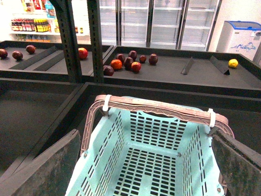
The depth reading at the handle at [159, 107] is 0.30 m.
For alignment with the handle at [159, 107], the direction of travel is right.
